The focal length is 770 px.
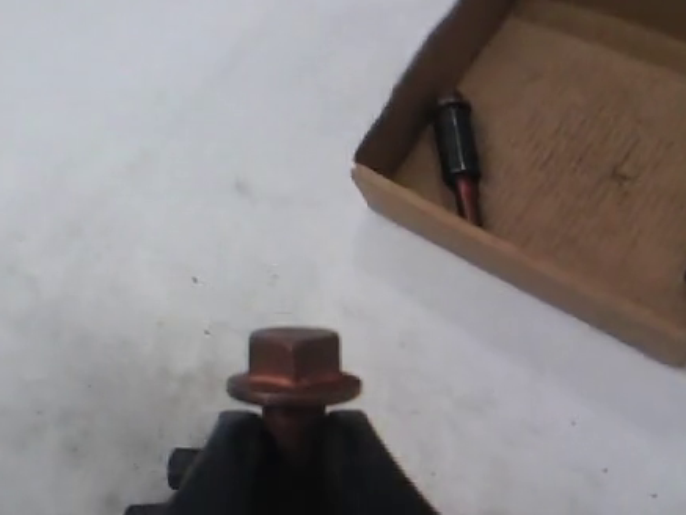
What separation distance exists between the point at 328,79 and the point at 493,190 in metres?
0.110

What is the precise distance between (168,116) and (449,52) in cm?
15.6

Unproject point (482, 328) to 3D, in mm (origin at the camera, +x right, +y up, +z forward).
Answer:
(61, -31, 344)

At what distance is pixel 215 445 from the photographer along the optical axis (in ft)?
0.331

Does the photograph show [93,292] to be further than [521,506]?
Yes

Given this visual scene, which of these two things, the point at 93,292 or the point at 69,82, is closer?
the point at 93,292

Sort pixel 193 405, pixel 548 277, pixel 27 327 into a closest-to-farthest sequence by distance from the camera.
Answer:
1. pixel 548 277
2. pixel 193 405
3. pixel 27 327

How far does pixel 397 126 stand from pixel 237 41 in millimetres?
124

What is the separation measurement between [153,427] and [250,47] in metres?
0.213

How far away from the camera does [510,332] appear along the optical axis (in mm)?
341

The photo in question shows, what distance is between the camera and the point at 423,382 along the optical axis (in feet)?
1.116

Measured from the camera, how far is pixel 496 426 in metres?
0.328

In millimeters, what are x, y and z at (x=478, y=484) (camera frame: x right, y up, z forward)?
(55, -93, 321)

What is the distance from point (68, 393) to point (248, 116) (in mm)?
170

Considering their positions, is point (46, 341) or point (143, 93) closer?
point (46, 341)

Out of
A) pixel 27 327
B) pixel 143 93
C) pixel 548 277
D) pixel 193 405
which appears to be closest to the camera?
pixel 548 277

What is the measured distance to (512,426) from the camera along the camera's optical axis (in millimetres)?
327

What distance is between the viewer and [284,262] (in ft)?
1.227

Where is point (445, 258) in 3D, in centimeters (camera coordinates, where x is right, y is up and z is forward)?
(4.7, 0.0, 36.0)

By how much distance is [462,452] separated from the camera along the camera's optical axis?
326 mm

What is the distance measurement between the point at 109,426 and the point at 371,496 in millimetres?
297

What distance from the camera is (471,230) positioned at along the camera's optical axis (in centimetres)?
31.9

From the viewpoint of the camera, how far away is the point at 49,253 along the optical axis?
402 millimetres
